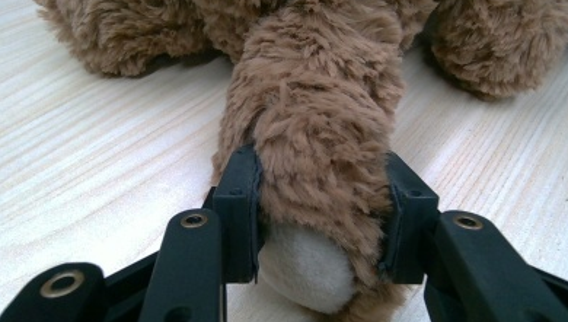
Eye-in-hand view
Checking the spot at pixel (511, 76) against the pale sole at (306, 268), the one with less depth is the pale sole at (306, 268).
Between the spot at pixel (318, 204) and the spot at pixel (175, 107), the one lying at greater depth is the spot at pixel (175, 107).
Along the camera's viewing axis, the spot at pixel (554, 56) is 147 millimetres out.
The z-distance from the camera to the spot at pixel (104, 10) is 143 millimetres.
The distance from the camera to the spot at pixel (382, 28) is 103 millimetres.
The camera sees the spot at pixel (342, 194) at a depth of 75 millimetres.
